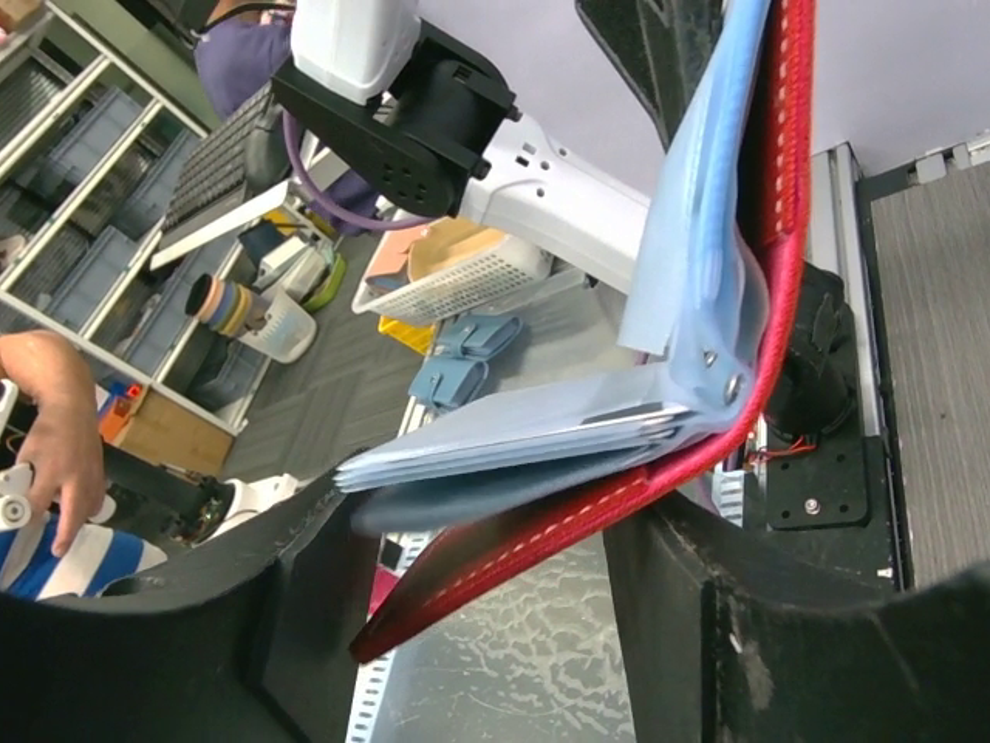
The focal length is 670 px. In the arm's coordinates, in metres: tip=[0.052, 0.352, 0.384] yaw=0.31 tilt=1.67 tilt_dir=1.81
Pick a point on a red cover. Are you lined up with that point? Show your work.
Red cover: at (480, 553)
Going straight down, the gripper lands: below the picture
Gap right in the picture ≈ 0.011 m
Gap up in the picture ≈ -0.036 m (measured parallel to the ground, though from here the point appears above the landing spot)
Picture right, in the arm's axes = (cos(yaw), sin(yaw)) = (cos(0.31), sin(0.31)) = (0.952, 0.305)
Picture up, in the arm's axes = (-sin(yaw), cos(yaw)) = (-0.305, 0.952)
Move = gap right * picture right + gap up * picture up = 0.011 * (0.952, 0.305) + (-0.036) * (-0.305, 0.952) = (0.021, -0.031) m
New position = tip + move = (0.052, 0.352) + (0.021, -0.031) = (0.073, 0.321) m
Length of the move = sqrt(0.021^2 + (-0.031)^2) = 0.037 m
Lined up (within 0.02 m)? 0.037 >= 0.02, so no
